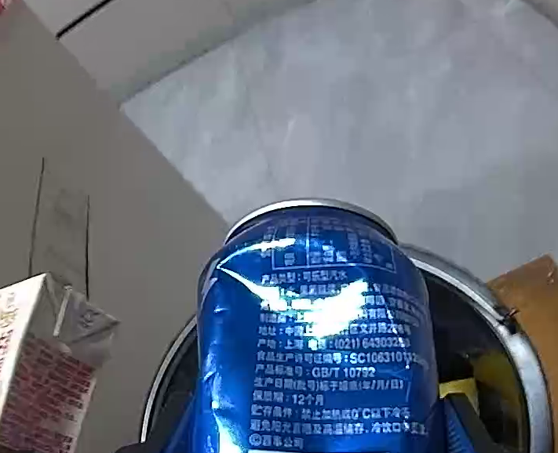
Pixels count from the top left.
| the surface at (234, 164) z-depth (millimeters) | 1408 |
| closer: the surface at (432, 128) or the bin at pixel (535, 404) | bin at pixel (535, 404) |
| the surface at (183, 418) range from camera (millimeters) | 100 |
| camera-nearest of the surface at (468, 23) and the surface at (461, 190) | surface at (461, 190) |
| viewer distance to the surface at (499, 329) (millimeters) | 227 |
